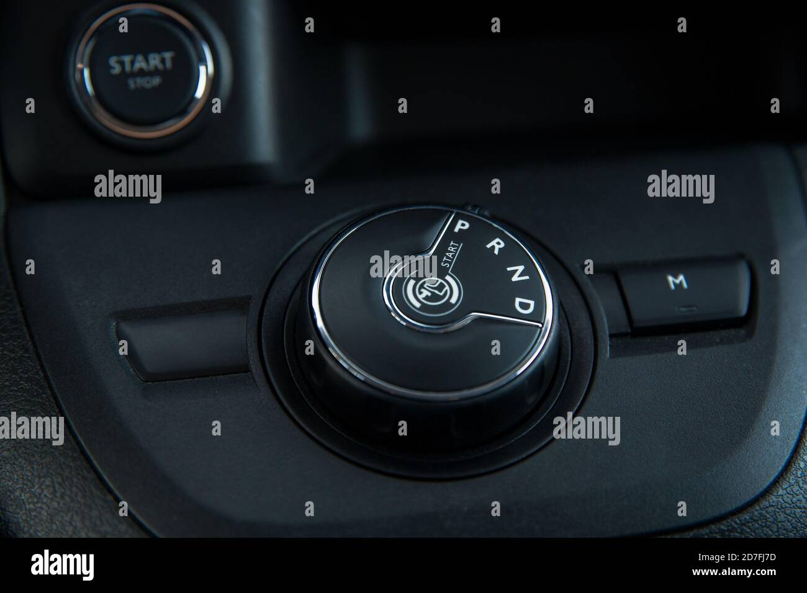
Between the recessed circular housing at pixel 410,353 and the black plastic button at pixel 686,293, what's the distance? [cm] 7.4 cm
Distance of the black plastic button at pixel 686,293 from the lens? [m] 0.270 m
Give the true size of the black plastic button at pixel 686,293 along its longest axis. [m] 0.029 m
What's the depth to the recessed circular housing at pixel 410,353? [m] 0.234 m
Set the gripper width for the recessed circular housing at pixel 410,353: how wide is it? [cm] 7.0 cm
